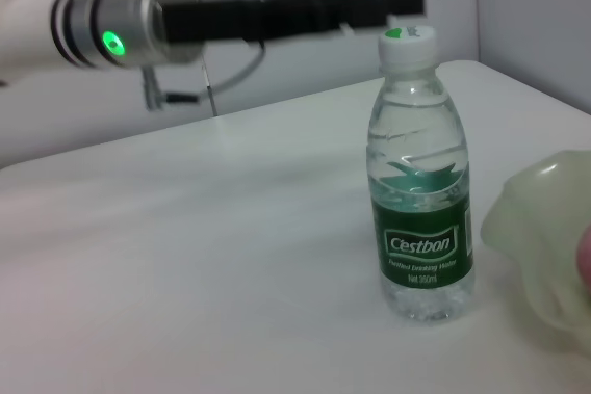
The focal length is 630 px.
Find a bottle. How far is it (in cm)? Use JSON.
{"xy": [417, 143], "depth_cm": 34.5}
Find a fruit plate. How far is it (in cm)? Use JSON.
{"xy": [544, 209], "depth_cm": 42.2}
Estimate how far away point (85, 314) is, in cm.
44.6
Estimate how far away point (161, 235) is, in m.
0.530
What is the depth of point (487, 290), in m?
0.412
